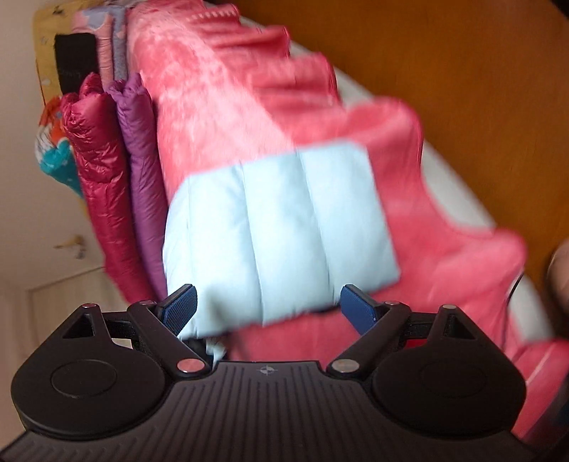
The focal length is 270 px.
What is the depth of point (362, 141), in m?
0.252
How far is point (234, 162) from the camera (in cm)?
23.2
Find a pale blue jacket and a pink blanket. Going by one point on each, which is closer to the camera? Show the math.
Pale blue jacket: pixel (280, 227), depth ≈ 18.9 cm
Pink blanket: pixel (221, 99), depth ≈ 27.6 cm
Compare the depths: 18.9 < 27.6
Closer: pale blue jacket
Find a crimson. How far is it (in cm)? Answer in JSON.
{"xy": [95, 152], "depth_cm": 32.0}
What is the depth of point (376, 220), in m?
0.192
